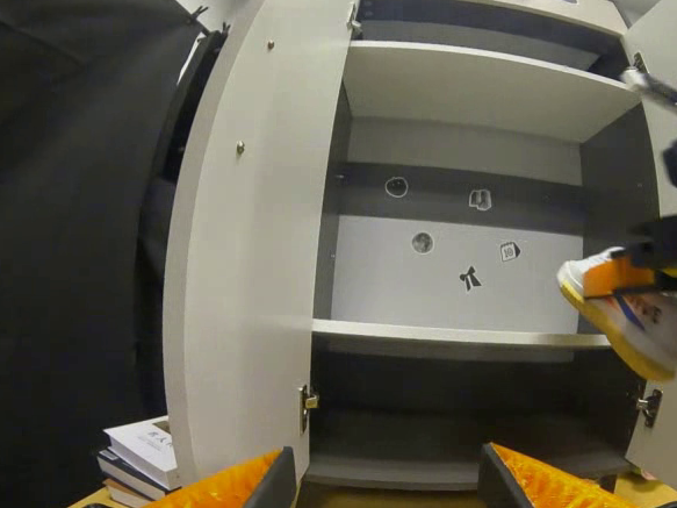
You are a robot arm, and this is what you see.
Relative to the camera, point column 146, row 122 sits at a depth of 77 centimeters.
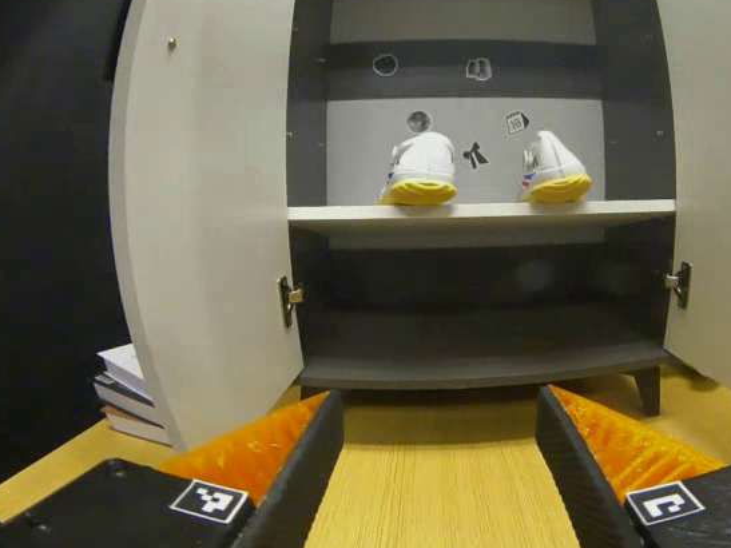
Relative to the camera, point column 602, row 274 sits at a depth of 62 centimeters.
